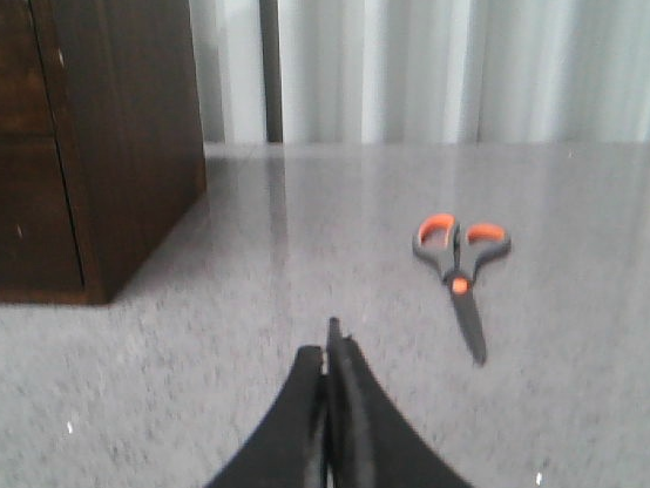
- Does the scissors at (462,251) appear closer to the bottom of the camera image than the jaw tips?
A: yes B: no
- B
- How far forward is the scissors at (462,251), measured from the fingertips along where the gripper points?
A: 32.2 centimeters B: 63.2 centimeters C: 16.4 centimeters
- A
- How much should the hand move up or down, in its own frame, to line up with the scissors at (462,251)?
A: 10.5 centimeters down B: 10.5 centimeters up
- A
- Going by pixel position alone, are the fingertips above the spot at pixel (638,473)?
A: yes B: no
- A
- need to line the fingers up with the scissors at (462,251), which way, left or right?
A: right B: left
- A
